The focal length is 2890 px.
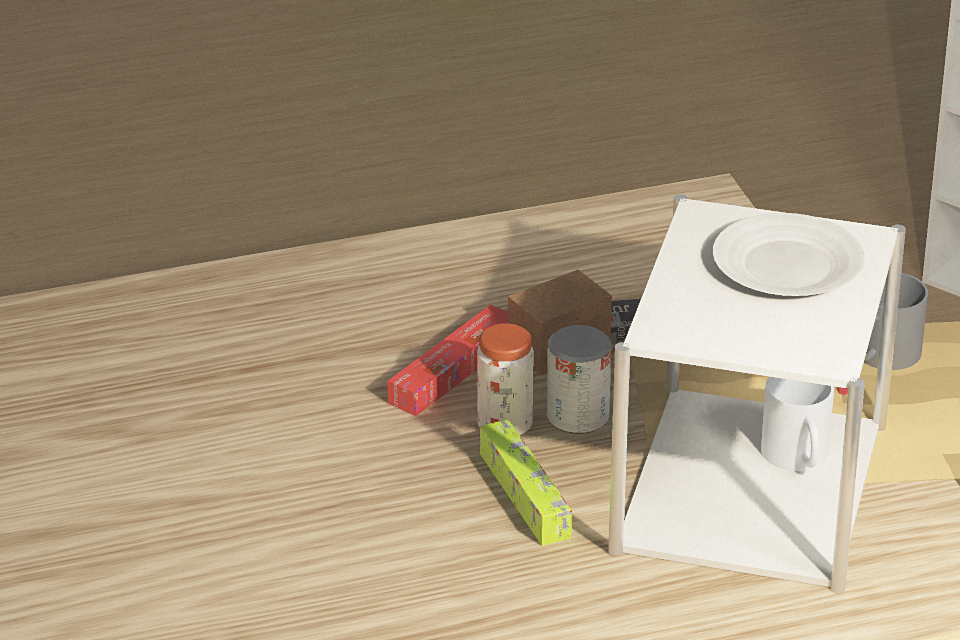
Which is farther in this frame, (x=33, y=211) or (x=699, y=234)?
(x=33, y=211)

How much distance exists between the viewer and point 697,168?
543.3 centimetres

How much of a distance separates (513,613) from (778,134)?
2553 millimetres

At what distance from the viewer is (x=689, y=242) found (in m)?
3.226

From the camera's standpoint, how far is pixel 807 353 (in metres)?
3.049

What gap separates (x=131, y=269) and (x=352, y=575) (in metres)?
2.058

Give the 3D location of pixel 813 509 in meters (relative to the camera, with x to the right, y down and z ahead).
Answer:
(0.376, 0.214, 3.263)

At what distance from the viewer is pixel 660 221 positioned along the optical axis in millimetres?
3780

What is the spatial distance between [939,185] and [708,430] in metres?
1.737

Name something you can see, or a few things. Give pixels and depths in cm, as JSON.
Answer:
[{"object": "box", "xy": [559, 310], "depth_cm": 347.1}, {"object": "mug", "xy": [796, 423], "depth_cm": 328.3}]

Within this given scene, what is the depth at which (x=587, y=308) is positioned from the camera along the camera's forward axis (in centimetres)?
348.5

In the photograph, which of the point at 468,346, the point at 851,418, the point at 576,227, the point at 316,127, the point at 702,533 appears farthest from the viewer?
the point at 316,127

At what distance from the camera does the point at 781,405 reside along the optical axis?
3278 mm

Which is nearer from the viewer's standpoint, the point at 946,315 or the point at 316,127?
the point at 946,315

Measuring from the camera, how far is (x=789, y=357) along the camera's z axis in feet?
9.984

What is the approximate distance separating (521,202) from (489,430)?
2.031 m

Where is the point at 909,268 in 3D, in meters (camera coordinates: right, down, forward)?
(0.765, -0.092, 5.153)

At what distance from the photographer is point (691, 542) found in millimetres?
3215
